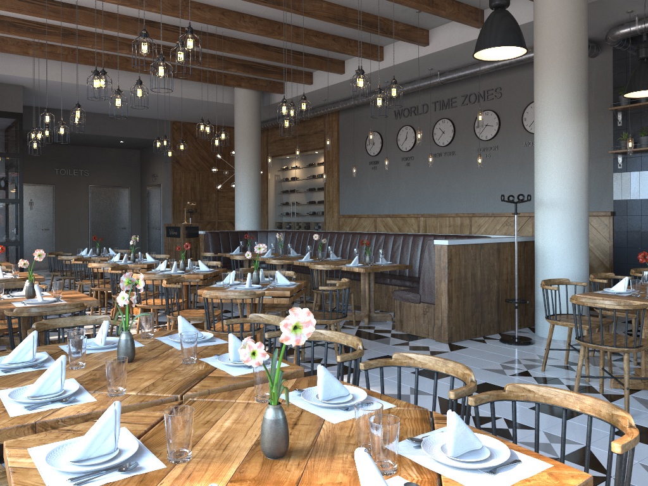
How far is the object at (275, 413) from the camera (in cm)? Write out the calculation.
Opposite edges: (305, 307), (270, 459)
Actual size ≈ 41.5 cm
Size in the image = sqrt((305 - 270)^2 + (459 - 307)^2) = 156 px
Focal length ≈ 560 px
Distance from the camera = focal length * actual size / size in the image = 560 * 41.5 / 156 = 149.0 cm
